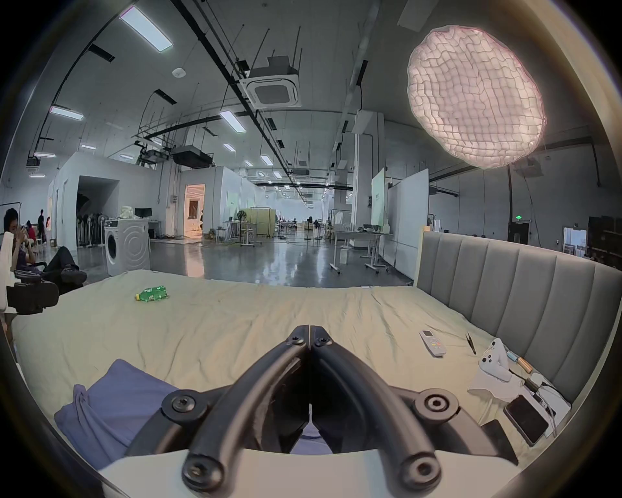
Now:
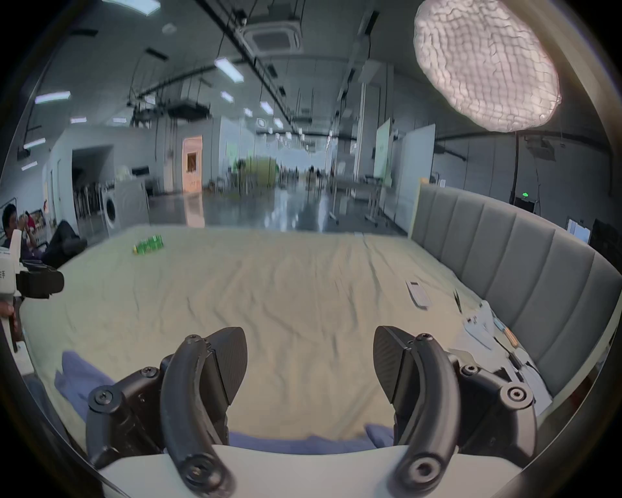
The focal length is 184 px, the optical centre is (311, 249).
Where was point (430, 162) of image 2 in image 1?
[426, 207]
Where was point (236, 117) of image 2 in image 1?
[237, 168]
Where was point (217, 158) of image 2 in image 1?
[218, 207]
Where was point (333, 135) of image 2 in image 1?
[329, 186]
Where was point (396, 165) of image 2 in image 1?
[392, 212]
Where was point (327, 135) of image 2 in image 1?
[323, 186]
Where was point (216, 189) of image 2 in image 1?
[216, 237]
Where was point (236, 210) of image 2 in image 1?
[236, 260]
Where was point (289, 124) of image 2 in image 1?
[287, 176]
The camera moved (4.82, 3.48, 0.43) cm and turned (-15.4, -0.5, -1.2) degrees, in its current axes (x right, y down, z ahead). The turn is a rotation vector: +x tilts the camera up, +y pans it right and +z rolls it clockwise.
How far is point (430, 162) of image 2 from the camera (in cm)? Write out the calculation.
Same point in image 1: (426, 207)
Lens distortion: too large to triangulate
Depth ≈ 206.4 cm
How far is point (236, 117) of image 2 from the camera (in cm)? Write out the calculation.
Same point in image 1: (237, 168)
Lens distortion: too large to triangulate
Depth ≈ 572.9 cm
